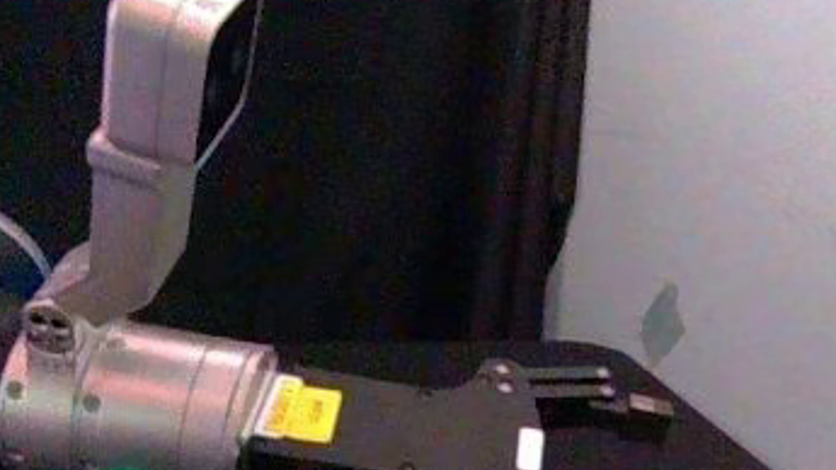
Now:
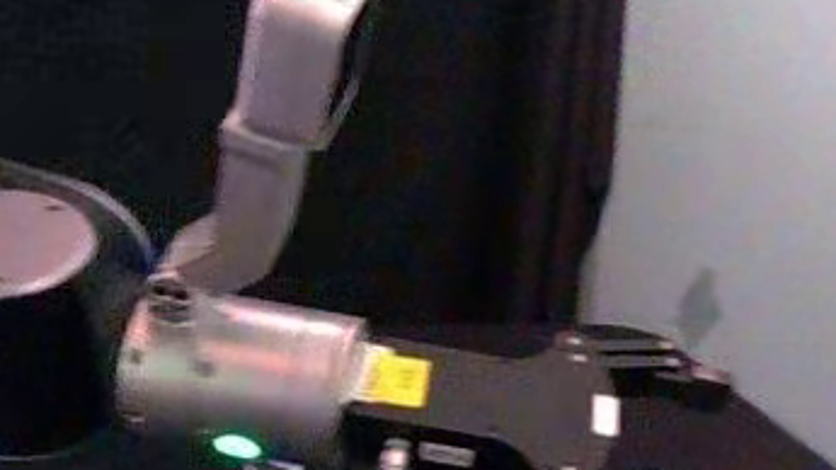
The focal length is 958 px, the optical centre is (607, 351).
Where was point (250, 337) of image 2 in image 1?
[141, 368]
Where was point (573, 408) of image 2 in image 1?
[495, 442]
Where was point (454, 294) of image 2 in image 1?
[415, 307]
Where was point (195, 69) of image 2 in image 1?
hidden
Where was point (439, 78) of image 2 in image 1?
[398, 87]
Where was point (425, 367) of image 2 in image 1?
[334, 397]
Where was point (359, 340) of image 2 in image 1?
[264, 369]
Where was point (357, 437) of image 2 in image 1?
out of view
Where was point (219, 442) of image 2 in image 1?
out of view
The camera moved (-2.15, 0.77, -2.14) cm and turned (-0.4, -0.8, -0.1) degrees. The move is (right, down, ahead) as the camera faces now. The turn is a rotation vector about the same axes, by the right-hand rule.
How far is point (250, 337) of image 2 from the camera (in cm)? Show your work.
Same point in image 1: (141, 368)
Lens distortion: small
Corrected for the turn = (141, 368) rotated by (0.4, 0.8, 0.1) degrees = (157, 360)
Parallax in x = 157 - 250 = -93 px
Pixels from centre = 157 - 607 = -450 px
Depth = (focal length · move right - pixels from centre · move ahead) / parallax = (958 · (-2.15) - (-450) · (-2.14)) / (-93) = (-2059.7 - 963) / (-93) = -3022.7 / (-93) = 32.5 cm
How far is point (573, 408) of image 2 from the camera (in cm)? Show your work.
Same point in image 1: (495, 442)
Lens distortion: small
Corrected for the turn = (495, 442) rotated by (0.4, 0.8, 0.1) degrees = (508, 435)
Parallax in x = 508 - 573 = -65 px
Pixels from centre = 508 - 607 = -99 px
Depth = (focal length · move right - pixels from centre · move ahead) / parallax = (958 · (-2.15) - (-99) · (-2.14)) / (-65) = (-2059.7 - 211.86) / (-65) = -2271.56 / (-65) = 34.9 cm
